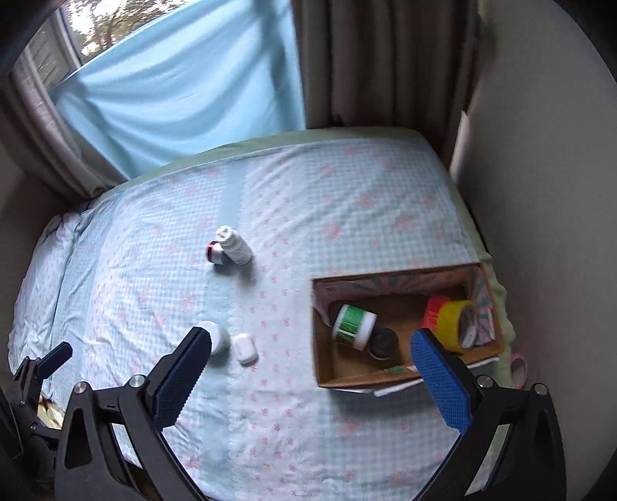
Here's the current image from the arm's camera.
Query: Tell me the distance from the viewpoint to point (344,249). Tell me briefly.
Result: From the viewpoint of this photo, point (344,249) is 50.9 centimetres away.
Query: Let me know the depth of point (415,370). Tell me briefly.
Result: The distance between the lens and point (415,370) is 31.8 centimetres.
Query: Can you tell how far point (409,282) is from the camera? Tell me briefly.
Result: Relative to the camera, point (409,282) sits at a depth of 39.0 centimetres.
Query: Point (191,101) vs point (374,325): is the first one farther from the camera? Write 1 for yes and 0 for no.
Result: 1
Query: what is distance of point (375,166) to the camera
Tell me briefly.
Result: Point (375,166) sits 60.0 centimetres from the camera.
